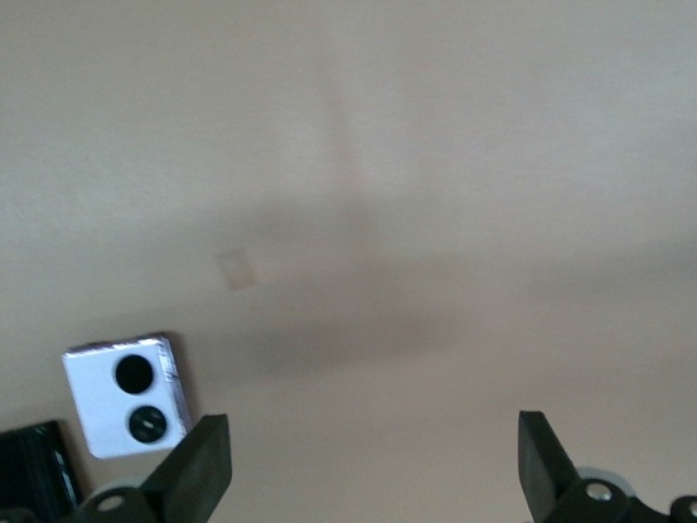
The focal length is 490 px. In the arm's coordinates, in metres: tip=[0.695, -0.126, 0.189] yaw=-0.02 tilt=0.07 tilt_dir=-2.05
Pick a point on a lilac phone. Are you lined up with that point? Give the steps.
Lilac phone: at (126, 395)
Where the gripper would land: (402, 281)
Gap right in the image ≈ -0.208 m
Gap up in the image ≈ -0.082 m
Image right, in the arm's axes = (cos(yaw), sin(yaw)) = (cos(-0.02), sin(-0.02)) = (1.000, -0.020)
Image up, in the arm's axes = (-sin(yaw), cos(yaw)) = (0.020, 1.000)
Move = gap right × image right + gap up × image up = -0.208 × (1.000, -0.020) + (-0.082) × (0.020, 1.000) = (-0.210, -0.078) m
Goal = tip + move = (0.695, -0.126) + (-0.210, -0.078) = (0.485, -0.204) m
Length of the move = √((-0.210)² + (-0.078)²) = 0.224 m
Lined up (within 0.02 m)? 0.224 ≥ 0.02, so no
